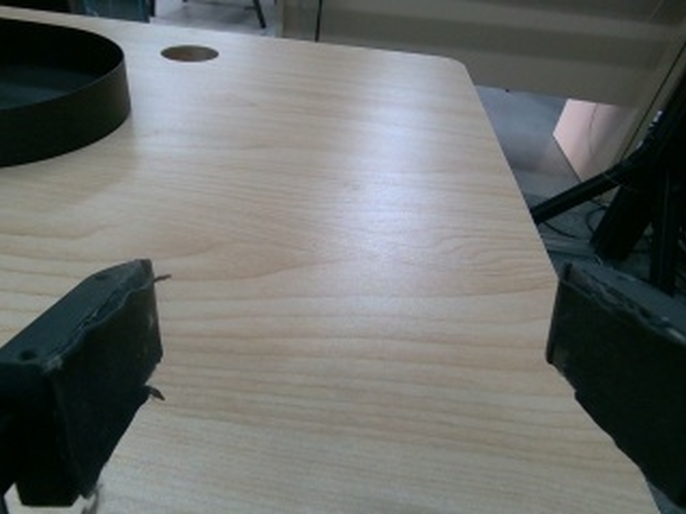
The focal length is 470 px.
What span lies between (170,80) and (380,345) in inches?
11.28

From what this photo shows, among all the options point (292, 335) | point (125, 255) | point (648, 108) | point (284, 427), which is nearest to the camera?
point (284, 427)

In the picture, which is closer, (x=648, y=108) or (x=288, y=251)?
(x=288, y=251)

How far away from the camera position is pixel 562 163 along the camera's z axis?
6.359 feet

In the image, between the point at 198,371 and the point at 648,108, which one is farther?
the point at 648,108

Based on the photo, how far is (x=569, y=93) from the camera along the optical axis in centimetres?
147.7

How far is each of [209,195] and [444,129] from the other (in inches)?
7.10

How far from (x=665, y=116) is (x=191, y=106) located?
1.309 m

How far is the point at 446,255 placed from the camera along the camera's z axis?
21.4 cm

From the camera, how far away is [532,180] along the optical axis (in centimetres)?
178.0

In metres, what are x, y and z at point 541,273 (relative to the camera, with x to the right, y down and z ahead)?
(0.088, 0.007, 0.212)

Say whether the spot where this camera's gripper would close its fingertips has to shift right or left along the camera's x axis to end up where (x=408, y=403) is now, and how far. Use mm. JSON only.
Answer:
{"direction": "right", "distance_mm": 18}

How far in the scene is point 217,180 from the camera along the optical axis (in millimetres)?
241

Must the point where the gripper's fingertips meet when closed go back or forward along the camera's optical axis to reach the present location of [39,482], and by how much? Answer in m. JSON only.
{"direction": "back", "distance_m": 0.051}

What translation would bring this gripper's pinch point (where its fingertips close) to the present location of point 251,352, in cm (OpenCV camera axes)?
(-3.3, 2.6, 4.4)

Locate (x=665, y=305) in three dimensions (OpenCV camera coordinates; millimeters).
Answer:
(51, 8, 77)

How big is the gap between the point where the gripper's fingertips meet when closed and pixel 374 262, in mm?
92

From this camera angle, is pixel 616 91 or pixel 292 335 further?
pixel 616 91

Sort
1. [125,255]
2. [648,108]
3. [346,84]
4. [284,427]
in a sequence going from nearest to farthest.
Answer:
1. [284,427]
2. [125,255]
3. [346,84]
4. [648,108]

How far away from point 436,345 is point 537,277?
69mm

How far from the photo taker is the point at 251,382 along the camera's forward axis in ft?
0.483

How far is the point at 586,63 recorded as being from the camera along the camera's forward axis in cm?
142.2

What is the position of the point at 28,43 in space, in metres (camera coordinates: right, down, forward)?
(-0.228, -0.155, 0.322)

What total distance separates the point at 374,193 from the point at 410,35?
51.12 inches

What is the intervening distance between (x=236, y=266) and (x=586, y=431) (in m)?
0.136

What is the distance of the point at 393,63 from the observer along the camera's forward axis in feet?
1.452

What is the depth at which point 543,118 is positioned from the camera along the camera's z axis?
228.9 centimetres
